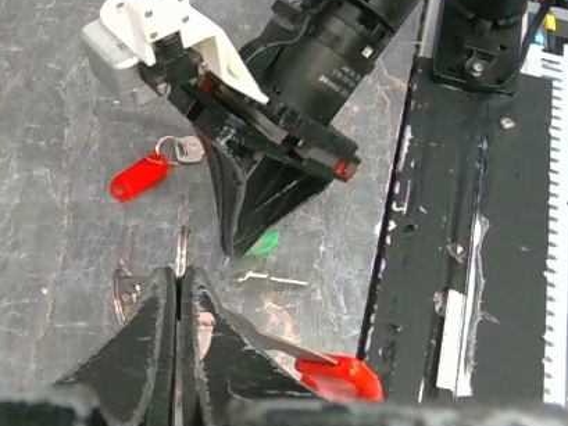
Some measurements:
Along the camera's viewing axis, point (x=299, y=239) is seventeen inches out.
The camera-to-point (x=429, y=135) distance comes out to twenty inches.
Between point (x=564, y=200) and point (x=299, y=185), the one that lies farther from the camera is point (x=564, y=200).
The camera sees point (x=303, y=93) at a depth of twelve inches.
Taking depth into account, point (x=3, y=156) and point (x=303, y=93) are ten inches apart.
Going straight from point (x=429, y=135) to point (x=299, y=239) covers six inches.
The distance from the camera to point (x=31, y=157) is seventeen inches.
